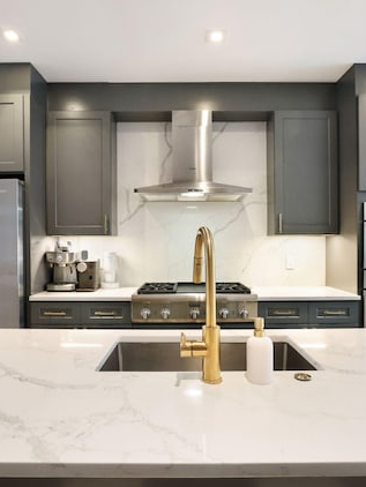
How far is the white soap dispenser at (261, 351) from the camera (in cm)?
90.6
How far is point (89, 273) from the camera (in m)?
2.900
